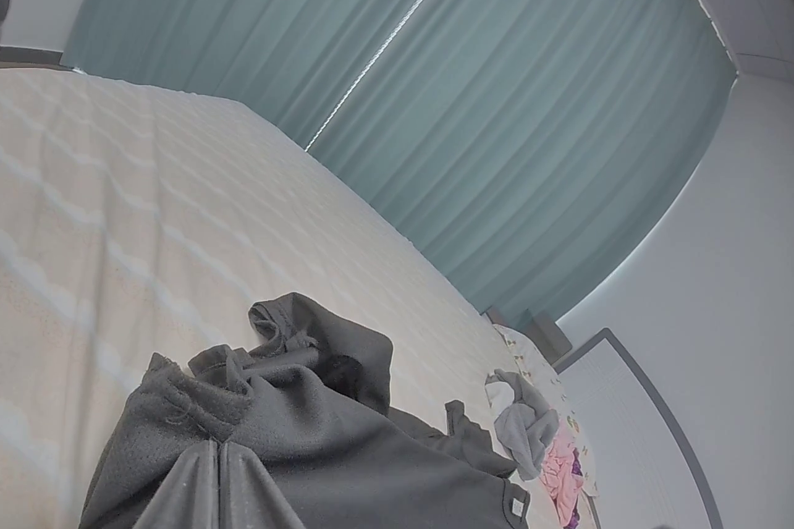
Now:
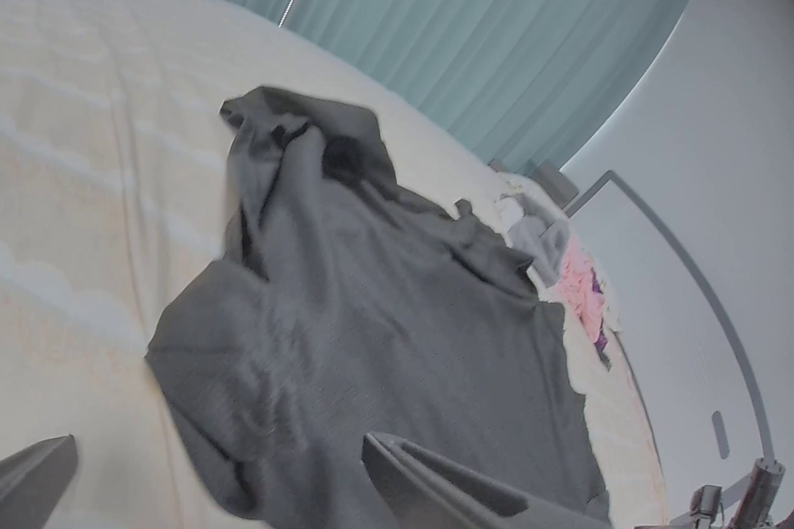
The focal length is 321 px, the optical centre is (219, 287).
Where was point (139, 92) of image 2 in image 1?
[119, 286]
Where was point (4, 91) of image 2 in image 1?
out of view
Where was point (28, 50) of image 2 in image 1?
[13, 184]
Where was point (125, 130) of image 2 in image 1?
[82, 366]
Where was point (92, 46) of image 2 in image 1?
[91, 189]
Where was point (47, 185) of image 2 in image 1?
out of view
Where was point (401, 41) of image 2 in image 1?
[421, 181]
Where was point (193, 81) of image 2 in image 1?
[190, 261]
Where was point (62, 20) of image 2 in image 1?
[74, 133]
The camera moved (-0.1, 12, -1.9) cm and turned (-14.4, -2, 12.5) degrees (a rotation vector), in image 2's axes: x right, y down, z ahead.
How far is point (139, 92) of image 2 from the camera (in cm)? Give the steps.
Match in image 1: (119, 286)
Lens distortion: too large to triangulate
Depth by eye ≈ 23.7 cm
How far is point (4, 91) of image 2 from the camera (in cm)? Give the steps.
Match in image 1: out of view, so can't triangulate
Depth by eye ≈ 17.8 cm
